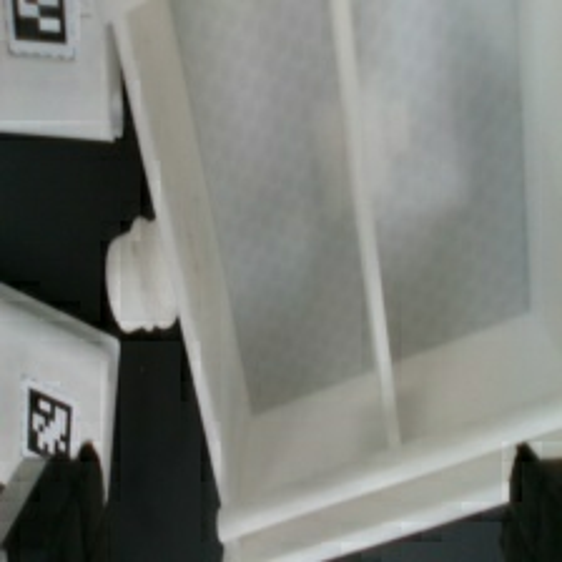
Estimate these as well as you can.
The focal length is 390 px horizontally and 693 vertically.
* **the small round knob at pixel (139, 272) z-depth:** 143 mm
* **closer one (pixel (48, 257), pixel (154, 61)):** pixel (154, 61)
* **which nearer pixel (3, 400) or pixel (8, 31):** pixel (8, 31)
